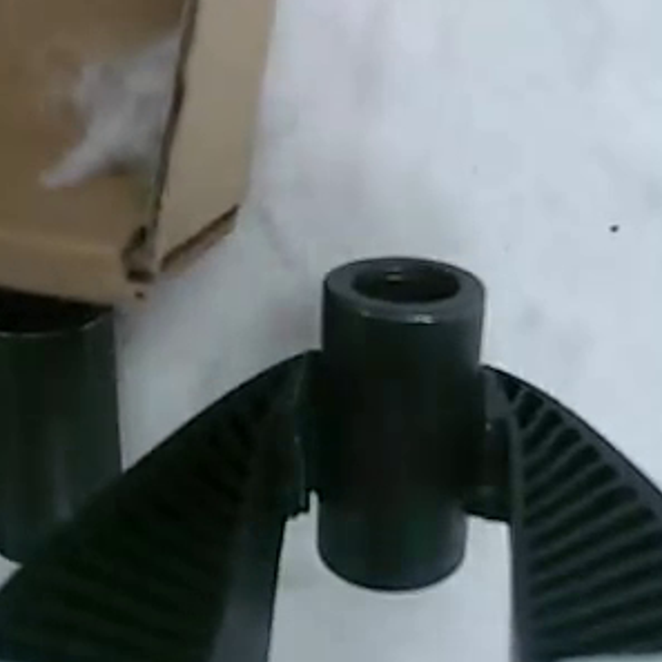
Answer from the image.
The estimate for the length of the sleeve is 1.5 in.
The width across the sleeve works out to 0.8 in.
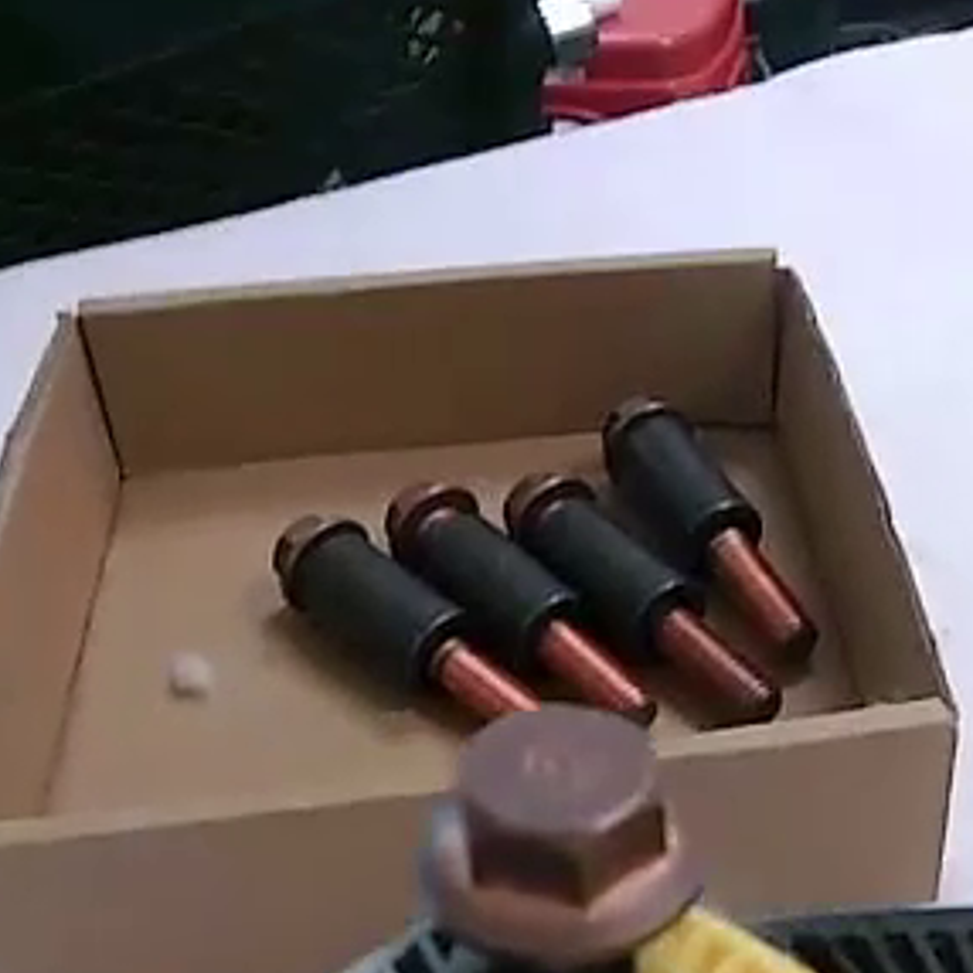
The width across the bolt works out to 0.8 in.
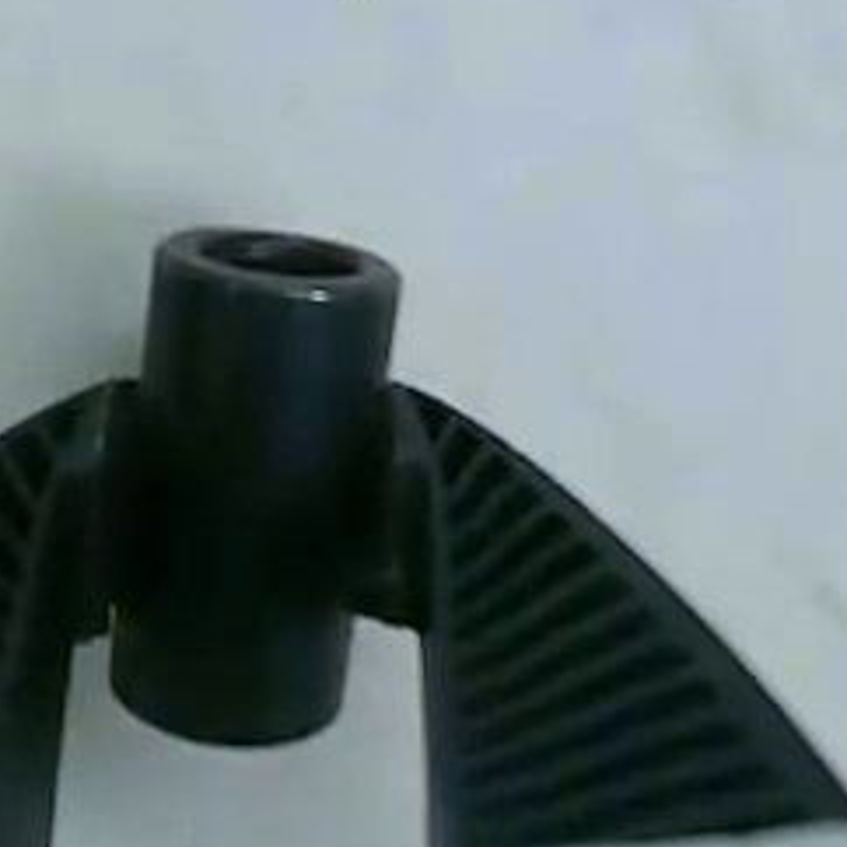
The width across the black sleeve works out to 1.0 in.
